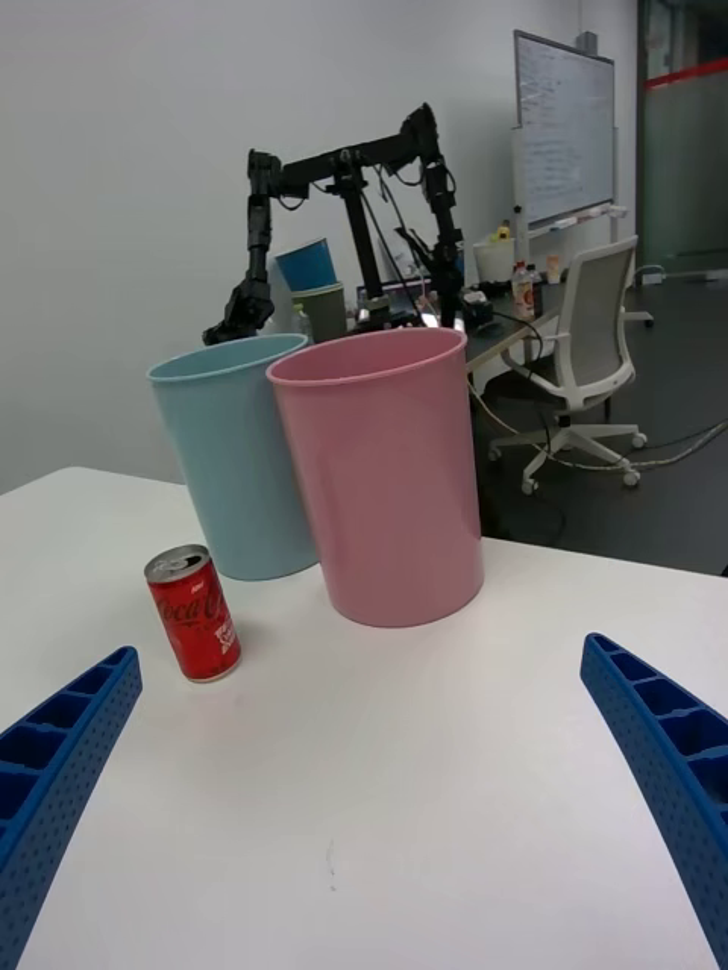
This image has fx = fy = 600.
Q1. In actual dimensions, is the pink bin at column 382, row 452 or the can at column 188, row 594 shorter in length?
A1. can

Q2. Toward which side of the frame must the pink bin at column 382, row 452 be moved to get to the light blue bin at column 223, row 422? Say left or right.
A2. left

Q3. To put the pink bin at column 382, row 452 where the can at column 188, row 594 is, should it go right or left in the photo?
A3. left

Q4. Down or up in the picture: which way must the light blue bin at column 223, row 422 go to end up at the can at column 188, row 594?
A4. down

